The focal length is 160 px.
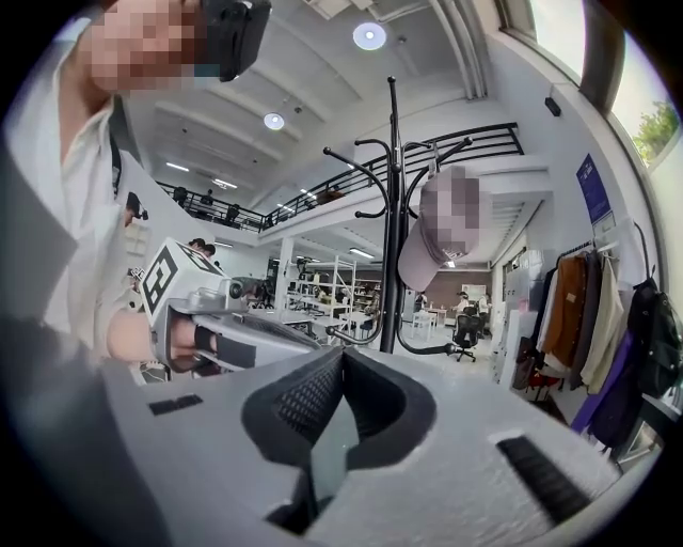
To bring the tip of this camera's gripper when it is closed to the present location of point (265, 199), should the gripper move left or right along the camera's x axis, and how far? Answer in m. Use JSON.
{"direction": "left", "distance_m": 3.668}

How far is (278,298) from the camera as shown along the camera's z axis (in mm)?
4315

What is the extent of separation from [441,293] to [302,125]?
765.0 centimetres

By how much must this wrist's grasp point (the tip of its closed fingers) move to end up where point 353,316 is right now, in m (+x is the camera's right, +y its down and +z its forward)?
(0.253, 1.031, 3.421)

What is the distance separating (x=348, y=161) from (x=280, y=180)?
6572 millimetres

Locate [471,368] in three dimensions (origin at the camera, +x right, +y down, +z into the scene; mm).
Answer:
(2485, 1931, 2346)

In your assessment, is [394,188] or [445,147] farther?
[445,147]

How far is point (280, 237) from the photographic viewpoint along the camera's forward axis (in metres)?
4.665

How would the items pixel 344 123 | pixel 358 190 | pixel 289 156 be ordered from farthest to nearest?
pixel 289 156, pixel 344 123, pixel 358 190

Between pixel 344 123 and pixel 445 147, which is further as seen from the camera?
pixel 344 123

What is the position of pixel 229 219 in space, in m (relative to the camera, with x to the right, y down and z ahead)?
(-4.451, -1.927, 5.491)

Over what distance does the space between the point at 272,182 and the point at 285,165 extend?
3.223 ft

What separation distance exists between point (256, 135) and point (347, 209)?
5116mm

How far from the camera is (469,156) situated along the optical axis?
1.738m

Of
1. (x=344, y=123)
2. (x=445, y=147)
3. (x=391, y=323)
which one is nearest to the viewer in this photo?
(x=391, y=323)

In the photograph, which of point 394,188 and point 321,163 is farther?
point 321,163

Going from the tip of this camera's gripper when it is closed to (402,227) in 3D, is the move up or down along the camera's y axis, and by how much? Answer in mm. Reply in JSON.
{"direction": "up", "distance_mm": 150}

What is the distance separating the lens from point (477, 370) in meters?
2.204

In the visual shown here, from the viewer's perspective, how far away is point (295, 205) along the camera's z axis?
16.127 feet

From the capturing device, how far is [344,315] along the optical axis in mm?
3437

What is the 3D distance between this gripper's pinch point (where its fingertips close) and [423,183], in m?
2.498

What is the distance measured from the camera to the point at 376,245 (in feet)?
16.662

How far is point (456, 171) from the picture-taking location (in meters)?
0.233

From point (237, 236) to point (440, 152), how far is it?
6.609m

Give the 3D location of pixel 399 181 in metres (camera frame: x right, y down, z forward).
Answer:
(0.147, -0.226, 0.376)

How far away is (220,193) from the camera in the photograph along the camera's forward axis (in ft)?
23.554

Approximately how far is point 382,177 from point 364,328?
3.306m
